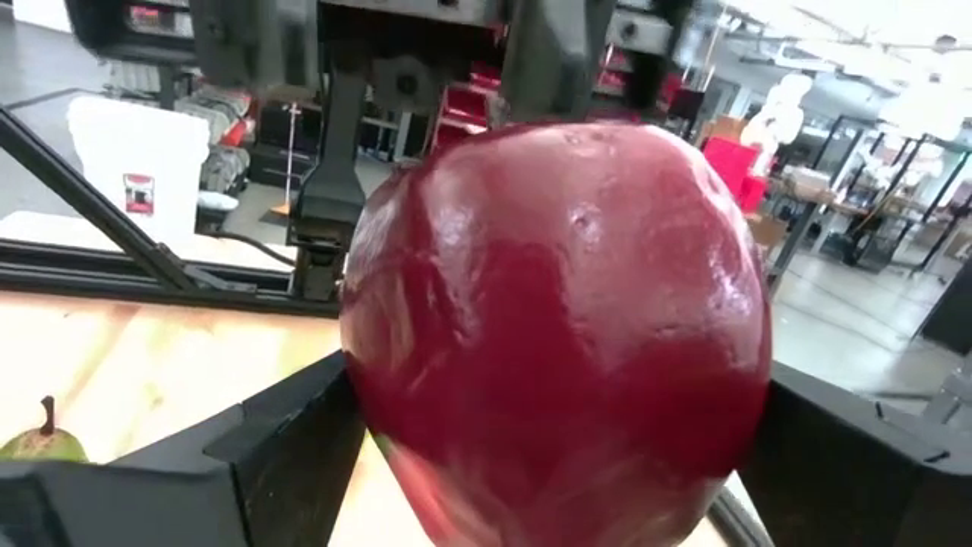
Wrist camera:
A curtain drawn across the picture starting from the left side would cover which first, the darker red fruit near column 555, row 318 or the green fruit near column 46, row 442? The green fruit
Sweeping your gaze down the frame from its upper edge, which would you notice first, the darker red fruit near column 555, row 318 or the green fruit near column 46, row 442? The darker red fruit
Which would survive longer if the image were gradually cropped from the left: the green fruit near column 46, row 442 or the darker red fruit near column 555, row 318? The darker red fruit
